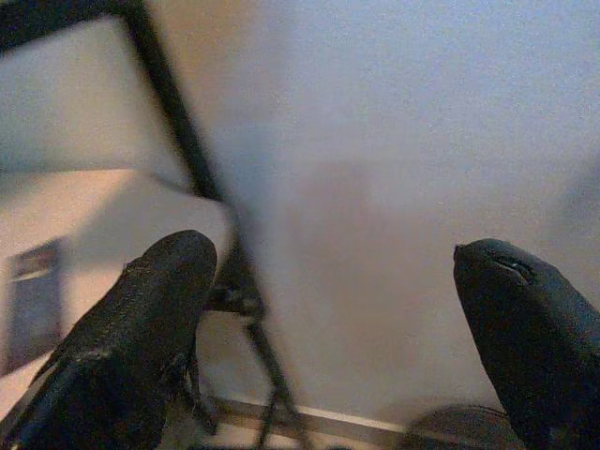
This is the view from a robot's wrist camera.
Question: For the point at (173, 357) and the point at (265, 273), whose distance to the camera is larger?
Answer: point at (265, 273)

Question: Can you tell if the point at (507, 147) is more than 59 centimeters away from the camera? (yes/no)
Answer: No

Question: The point at (312, 404) is further than the point at (267, 252) by how much? Report lengths in cm. Number only.
Answer: 32.7

Question: Can you estimate how far the point at (267, 252) is from the point at (507, 147)? Report lengths in cm. Number only.
Answer: 30.1

Question: What's the depth to the point at (570, 303)? Report lengths in cm. Number only.
Answer: 6.9

Question: What's the camera depth reading for the point at (344, 50)? Report lengths in cm. Number only.
Answer: 30.1

Question: What's the length of the vector from the point at (344, 50) to the point at (173, 357)? Report lengths in cm. Number only.
Answer: 28.5

